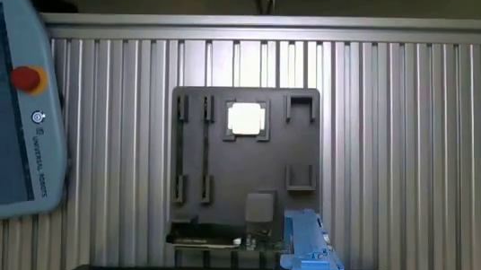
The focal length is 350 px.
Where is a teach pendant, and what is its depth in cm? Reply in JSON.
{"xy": [28, 108], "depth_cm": 45.5}
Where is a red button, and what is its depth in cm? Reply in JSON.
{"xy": [28, 79], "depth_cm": 44.2}
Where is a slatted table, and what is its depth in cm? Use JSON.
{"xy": [449, 152], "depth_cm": 50.5}
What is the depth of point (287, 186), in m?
0.461
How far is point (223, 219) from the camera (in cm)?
48.1
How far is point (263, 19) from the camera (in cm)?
50.5
